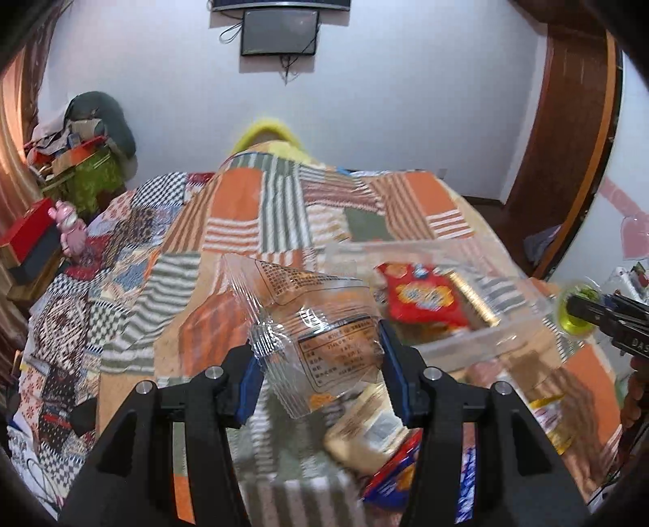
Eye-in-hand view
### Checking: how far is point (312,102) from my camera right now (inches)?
Somewhere near 48 inches.

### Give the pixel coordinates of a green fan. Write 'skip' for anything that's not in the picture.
skip

